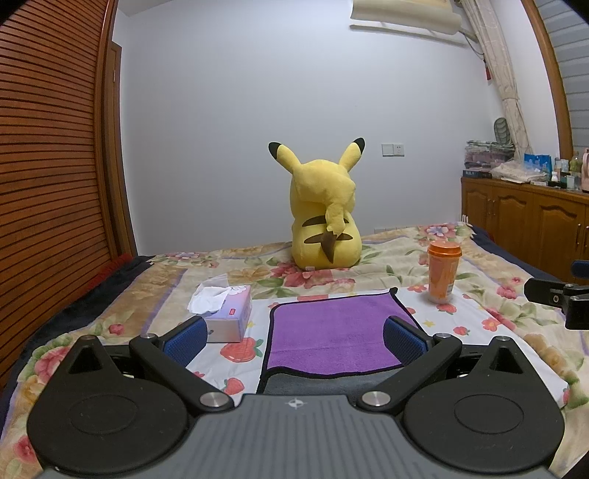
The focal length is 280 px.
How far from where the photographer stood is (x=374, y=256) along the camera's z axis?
981 mm

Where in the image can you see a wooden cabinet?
(534,221)

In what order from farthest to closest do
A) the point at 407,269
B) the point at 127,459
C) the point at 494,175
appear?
the point at 494,175 → the point at 407,269 → the point at 127,459

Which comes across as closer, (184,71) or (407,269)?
(407,269)

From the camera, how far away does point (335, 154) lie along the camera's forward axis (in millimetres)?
1804

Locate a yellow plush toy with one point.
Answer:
[324,217]

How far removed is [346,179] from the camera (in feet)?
2.768

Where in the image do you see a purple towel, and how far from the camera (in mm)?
[331, 332], 519 mm

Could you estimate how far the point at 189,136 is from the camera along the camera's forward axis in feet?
5.602

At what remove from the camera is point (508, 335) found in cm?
40.4

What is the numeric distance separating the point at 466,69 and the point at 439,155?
0.888 m

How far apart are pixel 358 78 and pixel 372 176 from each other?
2.451 ft

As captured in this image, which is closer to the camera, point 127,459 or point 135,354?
point 127,459

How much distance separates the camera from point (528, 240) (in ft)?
3.892

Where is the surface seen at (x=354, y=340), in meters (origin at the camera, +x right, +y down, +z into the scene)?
(0.105, 0.158, 0.483)

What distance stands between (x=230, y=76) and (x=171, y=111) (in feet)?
1.604

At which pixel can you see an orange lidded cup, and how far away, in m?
(444, 271), 0.551 m

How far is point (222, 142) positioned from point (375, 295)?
1.567m

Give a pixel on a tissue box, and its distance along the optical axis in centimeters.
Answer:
[226,313], 50.2 centimeters

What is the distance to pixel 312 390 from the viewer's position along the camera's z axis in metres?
0.345

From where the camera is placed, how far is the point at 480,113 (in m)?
1.673

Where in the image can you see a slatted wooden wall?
[48, 184]

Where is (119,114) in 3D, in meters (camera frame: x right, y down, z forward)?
(-1.376, -1.083, 1.573)
